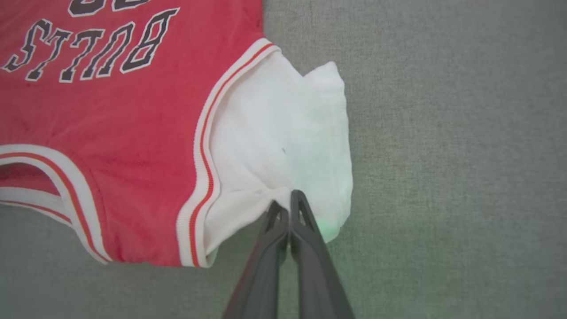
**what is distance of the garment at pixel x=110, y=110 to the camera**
Roughly 16.8 cm

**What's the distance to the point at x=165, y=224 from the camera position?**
Roughly 13.3 cm

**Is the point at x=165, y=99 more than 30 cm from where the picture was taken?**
No

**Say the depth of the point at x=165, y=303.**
Roughly 14.9 cm

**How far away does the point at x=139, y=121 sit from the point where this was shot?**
Roughly 16.3 cm

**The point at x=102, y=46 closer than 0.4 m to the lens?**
Yes

